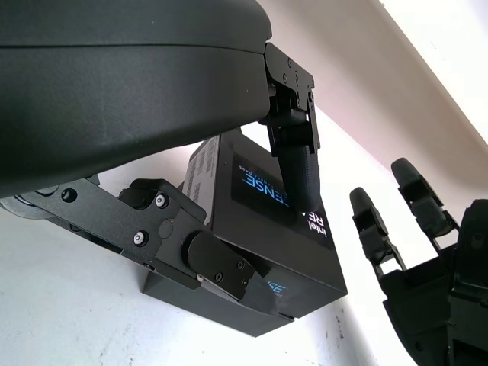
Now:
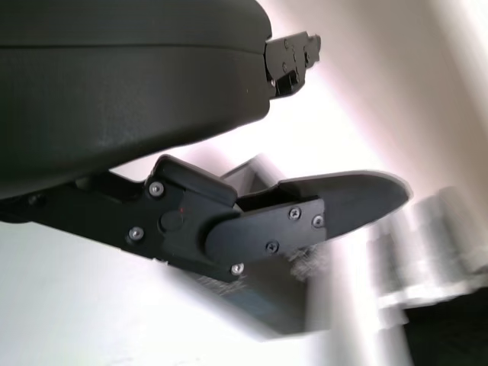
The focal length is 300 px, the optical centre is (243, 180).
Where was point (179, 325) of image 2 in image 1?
[163, 341]
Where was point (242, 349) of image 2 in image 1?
[243, 352]
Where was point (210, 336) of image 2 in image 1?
[202, 346]
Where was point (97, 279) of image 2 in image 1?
[49, 308]
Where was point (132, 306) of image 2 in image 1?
[100, 331]
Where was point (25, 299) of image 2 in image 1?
out of view
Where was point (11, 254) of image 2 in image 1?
out of view
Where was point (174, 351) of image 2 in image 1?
out of view
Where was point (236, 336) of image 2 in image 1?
[233, 339]
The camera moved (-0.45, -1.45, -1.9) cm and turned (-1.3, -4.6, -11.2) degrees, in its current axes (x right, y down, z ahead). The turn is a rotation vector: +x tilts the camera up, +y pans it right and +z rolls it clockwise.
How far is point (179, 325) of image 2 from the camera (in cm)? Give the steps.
Same point in image 1: (163, 341)
Lens distortion: small
Corrected for the turn = (163, 341) rotated by (1.3, 4.6, 11.2) degrees = (161, 313)
Shift in x = 161 - 179 = -18 px
Pixels from centre = 161 - 243 = -82 px
Depth = (focal length × move right - pixels from centre × move ahead) / shift = (300 × (-0.45) - (-82) × (-1.9)) / (-18) = (-135 - 155.8) / (-18) = -290.8 / (-18) = 16.2 cm
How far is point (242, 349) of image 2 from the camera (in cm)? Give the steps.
Same point in image 1: (243, 352)
Lens distortion: small
Corrected for the turn = (243, 352) rotated by (1.3, 4.6, 11.2) degrees = (234, 342)
Shift in x = 234 - 242 = -8 px, too small to triangulate
Depth by eye ≈ 17.8 cm
